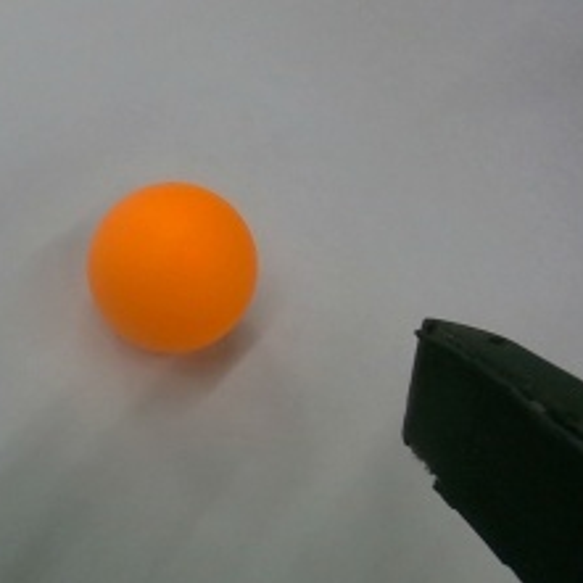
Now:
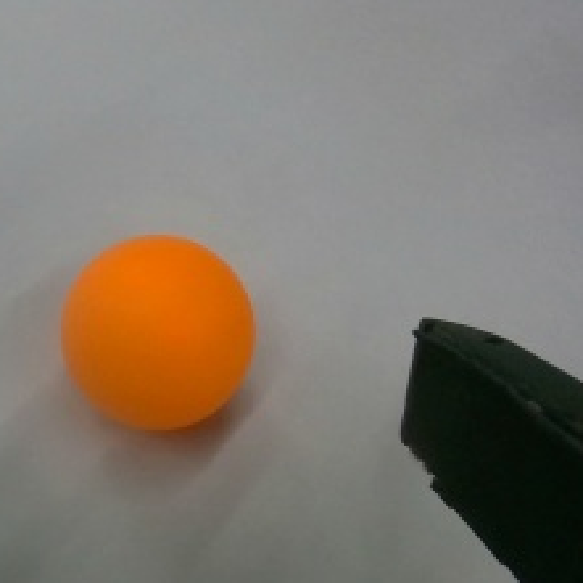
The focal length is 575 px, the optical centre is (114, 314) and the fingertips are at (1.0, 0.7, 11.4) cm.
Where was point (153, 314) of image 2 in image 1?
[170, 247]
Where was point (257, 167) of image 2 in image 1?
[260, 140]
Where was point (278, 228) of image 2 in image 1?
[280, 193]
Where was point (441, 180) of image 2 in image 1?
[433, 157]
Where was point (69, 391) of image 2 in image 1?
[93, 323]
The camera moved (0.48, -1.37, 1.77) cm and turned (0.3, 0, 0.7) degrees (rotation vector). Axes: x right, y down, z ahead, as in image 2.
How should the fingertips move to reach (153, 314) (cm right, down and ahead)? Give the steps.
Same point in image 1: (170, 247)
Lens distortion: small
Without the rotation = (170, 247) rotated by (-0.3, 0, -0.7) degrees = (169, 249)
Shift in y = 249 − 314 = -65 px
Pixels from centre = 249 − 314 = -65 px
Depth = (focal length × move down − pixels from centre × move ahead) ÷ shift = (575 × (-1.37) − (-65) × 1.77) ÷ (-65) = (-787.75 − (-115.05)) ÷ (-65) = -672.7 ÷ (-65) = 10.3 cm
Right of the camera = (x − centre x) × depth ÷ focal length = (153 − 114) × 10.3 ÷ 575 = 0.7 cm
Down from the camera = (y − centre y) × depth ÷ focal length = (314 − 314) × 10.3 ÷ 575 = 0.0 cm
Offset = (right, down, depth) − fingertips = (0.7, 0.0, 10.3) − (1.0, 0.7, 11.4) = (-0.3, -0.7, -1.1) cm
Is that point where the fingertips would close? yes
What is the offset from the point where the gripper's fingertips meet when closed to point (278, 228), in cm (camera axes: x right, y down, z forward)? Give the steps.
Same point in image 1: (280, 193)
Lens distortion: small
Without the rotation = (280, 193) rotated by (-0.3, 0, -0.7) degrees = (278, 194)
Shift in y = 194 − 228 = -34 px
Pixels from centre = 194 − 314 = -120 px
Depth = (focal length × move down − pixels from centre × move ahead) ÷ shift = (575 × (-1.37) − (-120) × 1.77) ÷ (-34) = (-787.75 − (-212.4)) ÷ (-34) = -575.35 ÷ (-34) = 16.9 cm
Right of the camera = (x − centre x) × depth ÷ focal length = (278 − 114) × 16.9 ÷ 575 = 4.8 cm
Down from the camera = (y − centre y) × depth ÷ focal length = (228 − 314) × 16.9 ÷ 575 = -2.5 cm
Offset = (right, down, depth) − fingertips = (4.8, -2.5, 16.9) − (1.0, 0.7, 11.4) = (3.8, -3.2, 5.5) cm
Is that point where the fingertips would close? no
